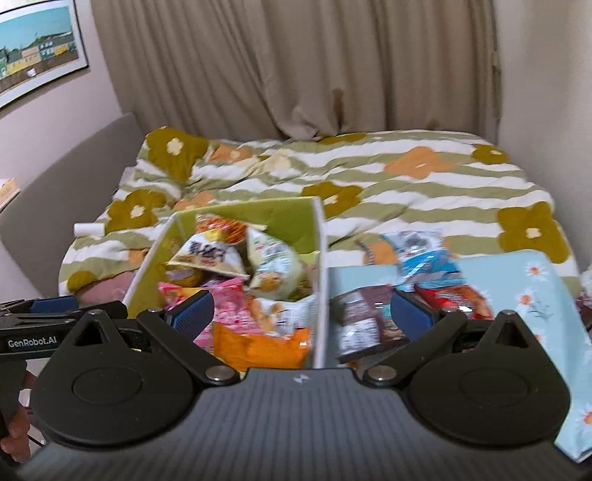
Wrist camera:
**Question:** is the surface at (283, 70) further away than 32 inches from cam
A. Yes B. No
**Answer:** A

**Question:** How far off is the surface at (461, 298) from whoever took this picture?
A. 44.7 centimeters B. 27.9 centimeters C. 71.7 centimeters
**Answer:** B

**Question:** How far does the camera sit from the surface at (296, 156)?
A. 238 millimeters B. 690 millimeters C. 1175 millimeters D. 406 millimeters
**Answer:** C

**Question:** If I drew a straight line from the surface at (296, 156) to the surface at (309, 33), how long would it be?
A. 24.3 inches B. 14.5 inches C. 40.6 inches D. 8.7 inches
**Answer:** A

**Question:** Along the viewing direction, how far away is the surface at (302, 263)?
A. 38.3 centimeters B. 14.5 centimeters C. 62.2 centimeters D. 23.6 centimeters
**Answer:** A

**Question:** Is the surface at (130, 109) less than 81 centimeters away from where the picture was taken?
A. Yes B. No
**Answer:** B

